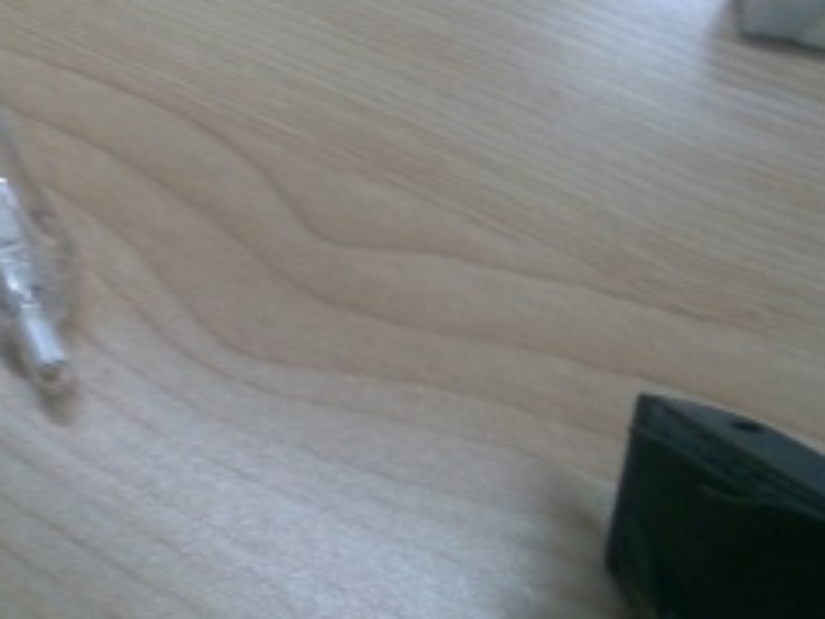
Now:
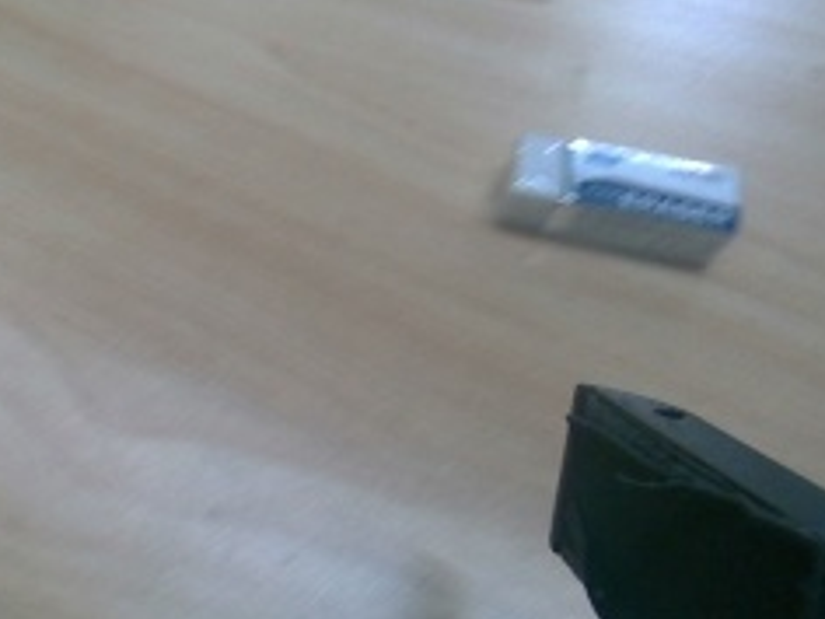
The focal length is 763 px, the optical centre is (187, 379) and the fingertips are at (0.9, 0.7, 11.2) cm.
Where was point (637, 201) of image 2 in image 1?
out of view
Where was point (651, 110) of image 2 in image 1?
out of view
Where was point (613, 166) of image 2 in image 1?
out of view
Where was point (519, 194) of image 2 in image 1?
out of view
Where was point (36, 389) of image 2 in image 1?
[236, 199]
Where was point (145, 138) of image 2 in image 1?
out of view
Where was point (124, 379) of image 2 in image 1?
[334, 190]
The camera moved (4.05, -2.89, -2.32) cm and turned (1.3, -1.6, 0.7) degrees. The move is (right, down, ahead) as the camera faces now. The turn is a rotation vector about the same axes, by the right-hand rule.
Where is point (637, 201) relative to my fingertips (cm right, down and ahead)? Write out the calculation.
In image 1: out of view, so can't triangulate
Estimated depth ≈ 15.2 cm
Right of the camera = (x − centre x) × depth ÷ focal length = (637 − 187) × 15.2 ÷ 763 = 9.0 cm
Down from the camera = (y − centre y) × depth ÷ focal length = (201 − 379) × 15.2 ÷ 763 = -3.5 cm
From the fingertips = (right, down, depth) − fingertips = (9.0, -3.5, 15.2) − (0.9, 0.7, 11.2) = (8.1, -4.2, 4.0) cm
Would closing now pinch that exact spot? no
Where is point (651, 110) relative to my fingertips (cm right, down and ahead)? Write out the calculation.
In image 1: out of view, so can't triangulate
Estimated depth ≈ 17.9 cm
Right of the camera = (x − centre x) × depth ÷ focal length = (651 − 187) × 17.9 ÷ 763 = 10.9 cm
Down from the camera = (y − centre y) × depth ÷ focal length = (110 − 379) × 17.9 ÷ 763 = -6.3 cm
From the fingertips = (right, down, depth) − fingertips = (10.9, -6.3, 17.9) − (0.9, 0.7, 11.2) = (10.0, -7.0, 6.7) cm
Would closing now pinch that exact spot? no
